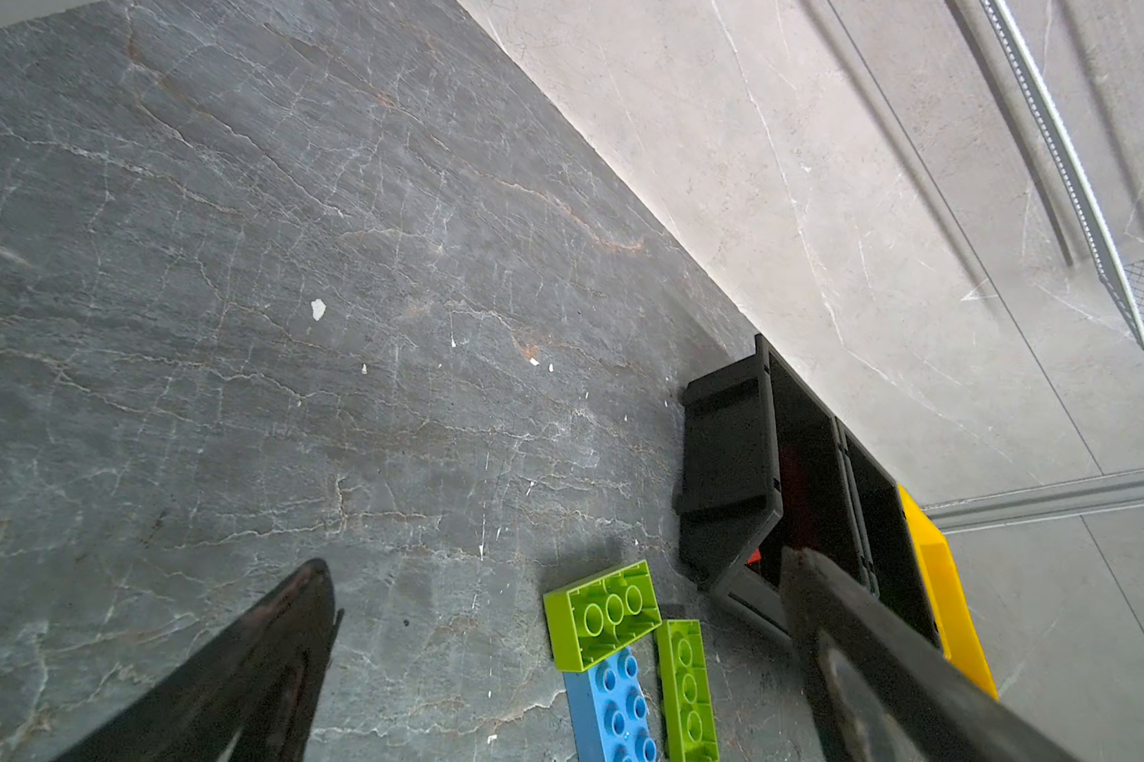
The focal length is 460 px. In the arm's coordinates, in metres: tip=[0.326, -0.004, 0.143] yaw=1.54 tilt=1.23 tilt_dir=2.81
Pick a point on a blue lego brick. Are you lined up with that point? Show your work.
Blue lego brick: at (609, 708)
Spot straight below the gripper: (335, 647)
Offset right in the image ≈ 0.125 m
Offset up in the image ≈ -0.019 m
Image right, in the arm's axes = (cos(yaw), sin(yaw)) = (cos(1.54), sin(1.54)) = (0.031, 1.000)
Image up, in the arm's axes = (-sin(yaw), cos(yaw)) = (-1.000, 0.031)
Move = offset right × image right + offset up × image up = 0.125 × (0.031, 1.000) + (-0.019) × (-1.000, 0.031) = (0.023, 0.124) m
Target = tip + move = (0.326, -0.004) + (0.023, 0.124) = (0.349, 0.120) m
Length of the move = √(0.023² + 0.124²) = 0.126 m
Lined up (within 0.02 m)? 0.126 ≥ 0.02, so no
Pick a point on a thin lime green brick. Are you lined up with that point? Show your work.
Thin lime green brick: at (600, 611)
Spot straight below the gripper: (335, 647)
Offset right in the image ≈ 0.119 m
Offset up in the image ≈ 0.018 m
Image right, in the arm's axes = (cos(yaw), sin(yaw)) = (cos(1.54), sin(1.54)) = (0.031, 1.000)
Image up, in the arm's axes = (-sin(yaw), cos(yaw)) = (-1.000, 0.031)
Move = offset right × image right + offset up × image up = 0.119 × (0.031, 1.000) + 0.018 × (-1.000, 0.031) = (-0.014, 0.120) m
Target = tip + move = (0.326, -0.004) + (-0.014, 0.120) = (0.312, 0.116) m
Length of the move = √((-0.014)² + 0.120²) = 0.121 m
Lined up (within 0.02 m)? 0.121 ≥ 0.02, so no
